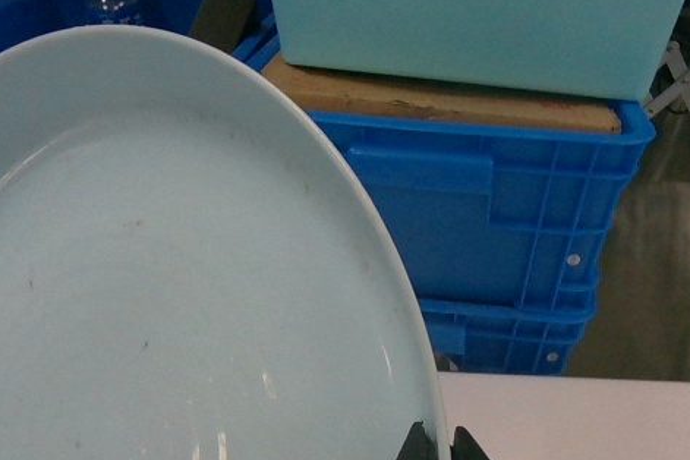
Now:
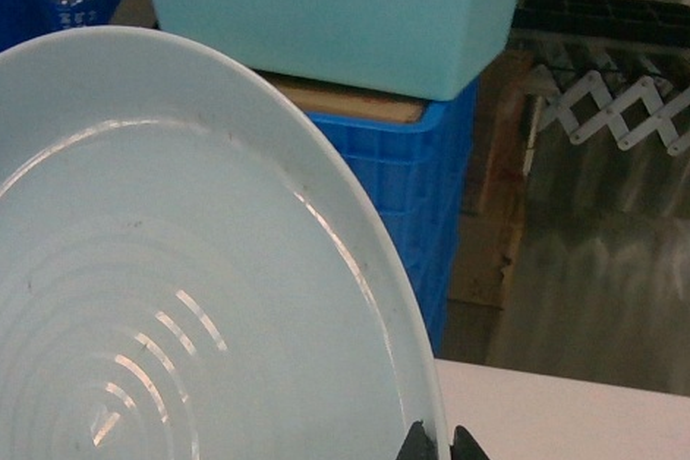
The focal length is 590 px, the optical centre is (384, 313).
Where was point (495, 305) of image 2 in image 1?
hidden
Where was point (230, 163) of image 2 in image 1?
moved
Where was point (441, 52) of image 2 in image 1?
[639, 50]
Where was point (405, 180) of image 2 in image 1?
[611, 194]
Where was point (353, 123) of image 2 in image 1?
[566, 138]
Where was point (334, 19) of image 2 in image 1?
[515, 20]
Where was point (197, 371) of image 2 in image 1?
moved
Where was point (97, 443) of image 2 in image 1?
moved
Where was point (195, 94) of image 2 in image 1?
moved
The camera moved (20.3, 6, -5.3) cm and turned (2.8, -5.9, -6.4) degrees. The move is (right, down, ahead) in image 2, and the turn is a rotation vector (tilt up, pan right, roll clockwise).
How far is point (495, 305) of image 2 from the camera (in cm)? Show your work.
Match in image 1: hidden, so can't triangulate
Depth by eye ~ 100.9 cm
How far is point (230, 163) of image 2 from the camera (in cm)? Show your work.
Match in image 1: it moved, so can't triangulate
Depth by eye ~ 12.1 cm
